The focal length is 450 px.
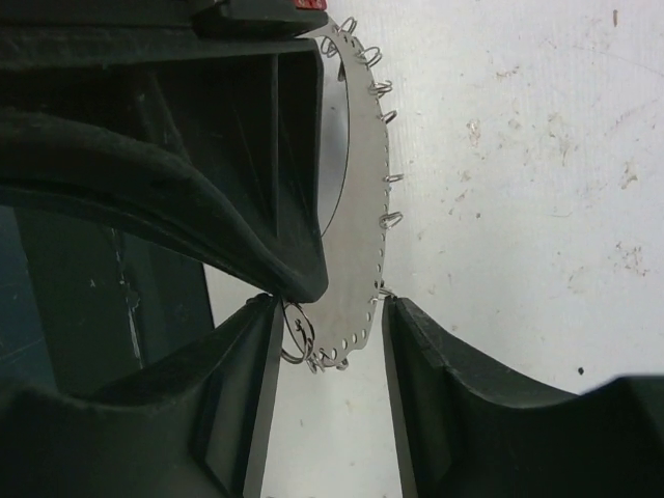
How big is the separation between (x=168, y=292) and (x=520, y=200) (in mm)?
291

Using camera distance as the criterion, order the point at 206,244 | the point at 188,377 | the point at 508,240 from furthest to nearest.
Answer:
the point at 508,240, the point at 206,244, the point at 188,377

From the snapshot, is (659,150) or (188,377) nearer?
(188,377)

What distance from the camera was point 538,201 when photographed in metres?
0.360

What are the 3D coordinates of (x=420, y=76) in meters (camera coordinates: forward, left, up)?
(0.344, -0.068, 0.133)

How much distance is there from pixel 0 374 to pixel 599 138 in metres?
0.518

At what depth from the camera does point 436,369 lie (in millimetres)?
83

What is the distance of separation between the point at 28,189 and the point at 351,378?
323mm

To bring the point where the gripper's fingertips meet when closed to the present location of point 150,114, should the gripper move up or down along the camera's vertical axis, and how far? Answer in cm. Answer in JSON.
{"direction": "up", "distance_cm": 4.2}

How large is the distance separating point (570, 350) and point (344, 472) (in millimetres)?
220

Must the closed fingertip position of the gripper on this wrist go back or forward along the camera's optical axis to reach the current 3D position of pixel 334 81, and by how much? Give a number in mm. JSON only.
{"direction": "forward", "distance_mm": 75}

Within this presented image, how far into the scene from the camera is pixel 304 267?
5.60 inches

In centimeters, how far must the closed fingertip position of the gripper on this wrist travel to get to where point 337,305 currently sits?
3.2

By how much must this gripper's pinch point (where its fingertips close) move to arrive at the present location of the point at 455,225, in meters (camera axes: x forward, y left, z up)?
(0.211, -0.100, 0.037)

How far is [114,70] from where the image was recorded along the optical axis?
72 mm

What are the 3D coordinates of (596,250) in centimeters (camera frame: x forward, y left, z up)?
(36.7, -21.9, -0.1)

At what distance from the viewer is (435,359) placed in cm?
8.8

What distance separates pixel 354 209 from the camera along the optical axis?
212mm

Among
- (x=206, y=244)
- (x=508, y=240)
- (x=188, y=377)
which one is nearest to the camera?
(x=188, y=377)

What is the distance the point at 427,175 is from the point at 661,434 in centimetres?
33.6

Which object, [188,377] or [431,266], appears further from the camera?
[431,266]

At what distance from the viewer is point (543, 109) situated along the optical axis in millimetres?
350

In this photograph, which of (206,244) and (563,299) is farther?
(563,299)

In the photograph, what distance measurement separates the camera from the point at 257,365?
0.103 meters

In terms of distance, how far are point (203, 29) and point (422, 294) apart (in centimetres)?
30.9

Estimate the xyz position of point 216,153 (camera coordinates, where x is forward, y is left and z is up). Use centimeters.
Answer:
(11.0, 2.8, 2.3)

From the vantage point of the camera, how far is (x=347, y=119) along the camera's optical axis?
0.226m
